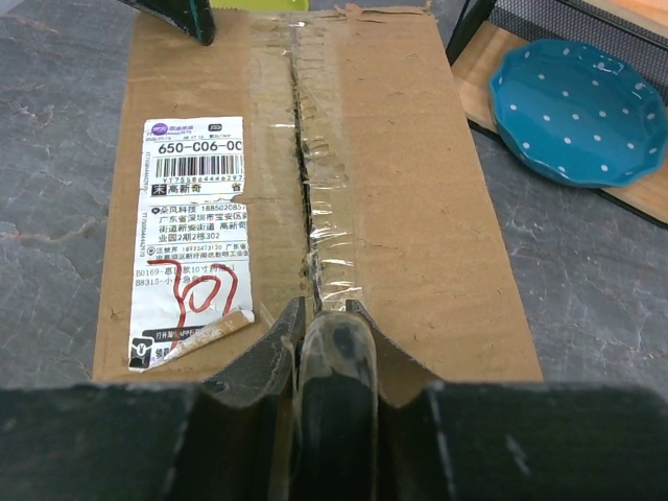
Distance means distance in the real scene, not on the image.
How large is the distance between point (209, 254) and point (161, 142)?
0.07 m

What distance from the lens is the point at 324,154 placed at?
0.686ft

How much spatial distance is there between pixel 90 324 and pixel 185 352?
0.23 m

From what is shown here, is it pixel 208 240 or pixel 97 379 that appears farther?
pixel 208 240

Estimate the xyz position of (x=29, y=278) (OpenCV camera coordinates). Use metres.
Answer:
(-0.270, 0.024, 0.360)

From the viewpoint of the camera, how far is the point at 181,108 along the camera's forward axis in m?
0.21

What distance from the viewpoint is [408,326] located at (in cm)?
18.3

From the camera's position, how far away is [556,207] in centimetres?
43.1

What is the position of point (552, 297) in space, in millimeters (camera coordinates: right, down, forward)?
(213, 45, 391)

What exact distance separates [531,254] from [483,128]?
152 mm

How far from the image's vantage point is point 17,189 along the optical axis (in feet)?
1.29

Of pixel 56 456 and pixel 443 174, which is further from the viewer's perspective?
pixel 443 174

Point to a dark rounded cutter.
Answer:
(334,365)

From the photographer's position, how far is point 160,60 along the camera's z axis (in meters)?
0.23

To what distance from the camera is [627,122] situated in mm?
451

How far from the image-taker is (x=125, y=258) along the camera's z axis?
0.18 m

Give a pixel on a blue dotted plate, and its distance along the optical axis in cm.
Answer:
(580, 111), 45.3 cm

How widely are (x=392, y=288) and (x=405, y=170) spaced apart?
0.07 meters

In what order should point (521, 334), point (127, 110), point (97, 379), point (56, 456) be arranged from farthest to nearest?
1. point (127, 110)
2. point (521, 334)
3. point (97, 379)
4. point (56, 456)
